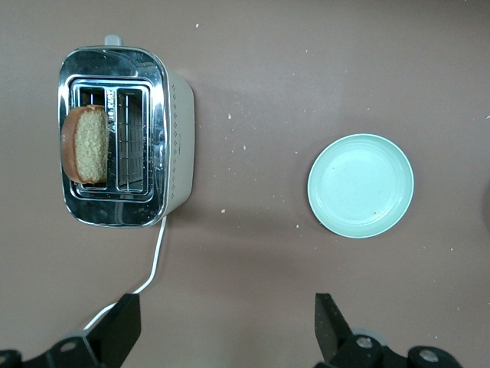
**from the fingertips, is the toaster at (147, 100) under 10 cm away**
no

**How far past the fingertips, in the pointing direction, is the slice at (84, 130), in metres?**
around 0.222 m

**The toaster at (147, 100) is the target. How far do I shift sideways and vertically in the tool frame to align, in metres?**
0.122 m left and 0.157 m up

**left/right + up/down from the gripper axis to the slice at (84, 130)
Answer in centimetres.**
19.8 cm left and 11.5 cm up

